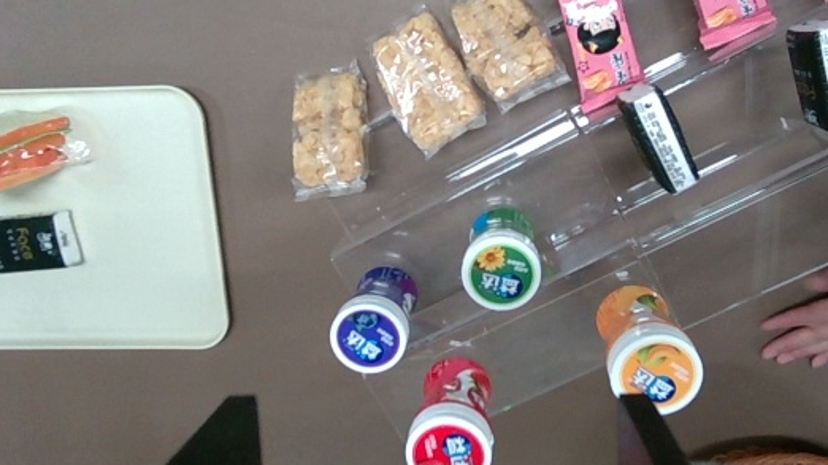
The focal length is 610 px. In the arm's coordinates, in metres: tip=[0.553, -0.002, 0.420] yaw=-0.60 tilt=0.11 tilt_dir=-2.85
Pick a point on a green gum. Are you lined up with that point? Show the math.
Green gum: at (503, 261)
Where the gripper would land: (504, 151)
Offset right in the picture ≈ 0.004 m
Offset up in the picture ≈ -0.052 m
Picture right, in the arm's axes = (cos(yaw), sin(yaw)) = (cos(-0.60), sin(-0.60)) = (0.825, -0.565)
Picture up, in the arm's axes = (-sin(yaw), cos(yaw)) = (0.565, 0.825)
Move = offset right * picture right + offset up * picture up = 0.004 * (0.825, -0.565) + (-0.052) * (0.565, 0.825) = (-0.026, -0.045) m
Target = tip + move = (0.553, -0.002) + (-0.026, -0.045) = (0.527, -0.047) m
Length of the move = sqrt((-0.026)^2 + (-0.045)^2) = 0.052 m
Lined up (within 0.02 m)? 0.052 >= 0.02, so no
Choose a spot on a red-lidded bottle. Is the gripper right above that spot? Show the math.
Red-lidded bottle: at (448, 445)
Where the gripper would land: (504, 151)
Offset right in the picture ≈ -0.030 m
Offset up in the picture ≈ -0.151 m
Picture right, in the arm's axes = (cos(yaw), sin(yaw)) = (cos(-0.60), sin(-0.60)) = (0.825, -0.565)
Picture up, in the arm's axes = (-sin(yaw), cos(yaw)) = (0.565, 0.825)
Move = offset right * picture right + offset up * picture up = -0.030 * (0.825, -0.565) + (-0.151) * (0.565, 0.825) = (-0.110, -0.108) m
Target = tip + move = (0.553, -0.002) + (-0.110, -0.108) = (0.443, -0.110) m
Length of the move = sqrt((-0.110)^2 + (-0.108)^2) = 0.154 m
Lined up (within 0.02 m)? 0.154 >= 0.02, so no
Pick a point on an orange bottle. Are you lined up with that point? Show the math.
Orange bottle: at (654, 357)
Where the gripper would land: (504, 151)
Offset right in the picture ≈ 0.096 m
Offset up in the picture ≈ -0.092 m
Picture right, in the arm's axes = (cos(yaw), sin(yaw)) = (cos(-0.60), sin(-0.60)) = (0.825, -0.565)
Picture up, in the arm's axes = (-sin(yaw), cos(yaw)) = (0.565, 0.825)
Move = offset right * picture right + offset up * picture up = 0.096 * (0.825, -0.565) + (-0.092) * (0.565, 0.825) = (0.027, -0.130) m
Target = tip + move = (0.553, -0.002) + (0.027, -0.130) = (0.580, -0.132) m
Length of the move = sqrt(0.027^2 + (-0.130)^2) = 0.133 m
Lined up (within 0.02 m)? 0.133 >= 0.02, so no
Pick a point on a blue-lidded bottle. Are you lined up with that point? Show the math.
Blue-lidded bottle: at (373, 322)
Where the gripper would land: (504, 151)
Offset right in the picture ≈ -0.088 m
Offset up in the picture ≈ -0.095 m
Picture right, in the arm's axes = (cos(yaw), sin(yaw)) = (cos(-0.60), sin(-0.60)) = (0.825, -0.565)
Picture up, in the arm's axes = (-sin(yaw), cos(yaw)) = (0.565, 0.825)
Move = offset right * picture right + offset up * picture up = -0.088 * (0.825, -0.565) + (-0.095) * (0.565, 0.825) = (-0.126, -0.029) m
Target = tip + move = (0.553, -0.002) + (-0.126, -0.029) = (0.427, -0.031) m
Length of the move = sqrt((-0.126)^2 + (-0.029)^2) = 0.129 m
Lined up (within 0.02 m)? 0.129 >= 0.02, so no
